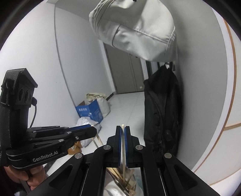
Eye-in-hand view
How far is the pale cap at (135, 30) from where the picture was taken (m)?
0.161 metres
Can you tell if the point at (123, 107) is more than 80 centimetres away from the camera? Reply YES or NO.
YES
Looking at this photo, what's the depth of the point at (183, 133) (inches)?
10.6 inches
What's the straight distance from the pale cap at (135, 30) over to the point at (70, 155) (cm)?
129.0 centimetres
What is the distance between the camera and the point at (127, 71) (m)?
2.253 metres
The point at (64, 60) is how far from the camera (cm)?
110.9 centimetres
